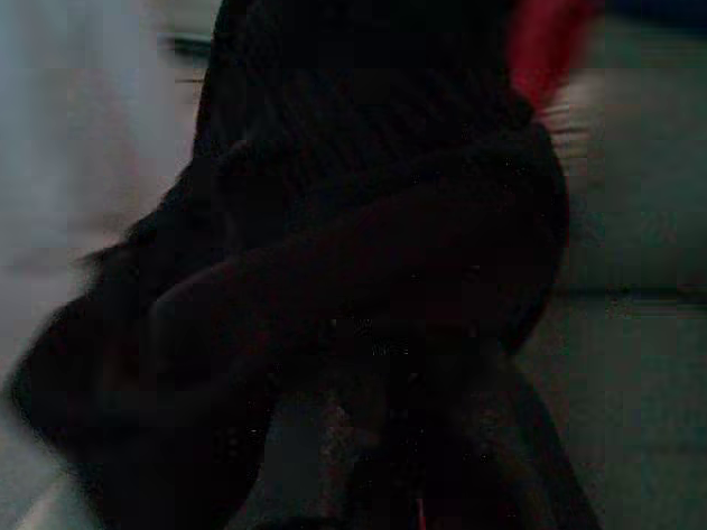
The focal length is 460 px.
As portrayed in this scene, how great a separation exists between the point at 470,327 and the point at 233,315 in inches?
1.41

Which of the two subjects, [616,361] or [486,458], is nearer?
[486,458]

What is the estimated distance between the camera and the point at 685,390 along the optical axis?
0.386m

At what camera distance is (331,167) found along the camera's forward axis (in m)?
0.077

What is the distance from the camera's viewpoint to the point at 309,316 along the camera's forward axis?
67 millimetres

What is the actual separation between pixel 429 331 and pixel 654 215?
413 millimetres

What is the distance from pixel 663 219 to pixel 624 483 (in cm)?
22.1

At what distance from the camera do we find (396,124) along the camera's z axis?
0.077 m

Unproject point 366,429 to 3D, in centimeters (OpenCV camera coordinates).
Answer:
(0.2, 2.0, 5.6)

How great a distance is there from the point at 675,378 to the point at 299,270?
44.4 cm

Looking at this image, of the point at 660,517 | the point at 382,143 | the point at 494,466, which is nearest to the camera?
the point at 494,466

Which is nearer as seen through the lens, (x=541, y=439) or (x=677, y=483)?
(x=541, y=439)

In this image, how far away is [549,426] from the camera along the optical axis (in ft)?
0.214

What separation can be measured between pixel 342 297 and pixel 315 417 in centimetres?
1.8

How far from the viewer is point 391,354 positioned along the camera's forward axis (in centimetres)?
6.4

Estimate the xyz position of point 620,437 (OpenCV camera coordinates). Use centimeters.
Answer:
(21.8, 14.1, 37.0)

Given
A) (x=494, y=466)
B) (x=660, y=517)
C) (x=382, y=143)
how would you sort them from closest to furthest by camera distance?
(x=494, y=466)
(x=382, y=143)
(x=660, y=517)

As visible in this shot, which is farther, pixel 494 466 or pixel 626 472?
pixel 626 472

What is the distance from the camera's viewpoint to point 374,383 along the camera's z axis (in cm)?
6.1

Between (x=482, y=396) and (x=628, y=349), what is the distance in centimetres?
42.0

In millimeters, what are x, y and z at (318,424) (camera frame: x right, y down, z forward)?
(-4, 20, 56)

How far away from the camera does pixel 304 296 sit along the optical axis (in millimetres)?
67

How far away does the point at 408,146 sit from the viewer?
0.075m
